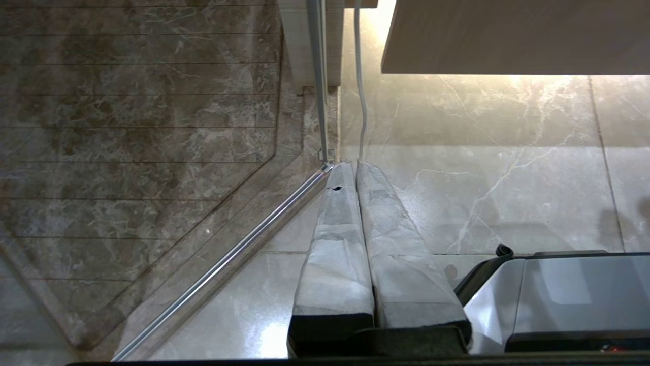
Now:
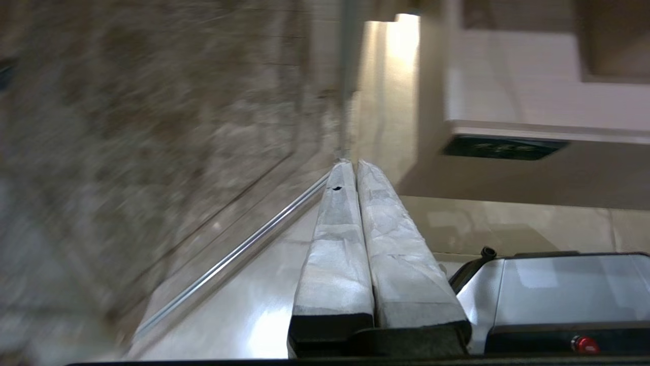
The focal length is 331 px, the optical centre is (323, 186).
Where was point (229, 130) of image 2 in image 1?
[203, 136]
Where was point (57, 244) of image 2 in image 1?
[19, 271]
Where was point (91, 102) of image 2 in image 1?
[52, 115]
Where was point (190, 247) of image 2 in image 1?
[167, 266]
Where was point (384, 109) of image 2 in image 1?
[368, 104]
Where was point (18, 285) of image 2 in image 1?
out of view
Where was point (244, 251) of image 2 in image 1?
[225, 267]
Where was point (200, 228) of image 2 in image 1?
[177, 244]
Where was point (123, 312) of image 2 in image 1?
[97, 341]
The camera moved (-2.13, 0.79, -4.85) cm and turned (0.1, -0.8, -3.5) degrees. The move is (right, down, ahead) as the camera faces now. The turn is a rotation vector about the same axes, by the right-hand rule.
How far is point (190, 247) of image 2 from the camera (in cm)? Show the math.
In image 1: (167, 266)
Lens distortion: small
With the camera's turn undone = (167, 266) rotated by (-0.1, 0.8, 3.5) degrees = (168, 257)
Disparity in x = 168 - 190 = -22 px
Pixels from centre = 168 - 323 = -155 px
Depth = (focal length * move right - pixels from centre * move ahead) / disparity = (331 * (-2.13) - (-155) * (-4.85)) / (-22) = (-705.03 - 751.75) / (-22) = -1456.78 / (-22) = 66.2 cm
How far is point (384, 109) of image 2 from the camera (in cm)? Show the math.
In image 1: (368, 104)
Lens distortion: small
With the camera's turn undone = (368, 104) rotated by (-0.1, 0.8, 3.5) degrees = (378, 107)
Disparity in x = 378 - 384 = -6 px, too small to triangulate
Depth by eye ≈ 74.9 cm
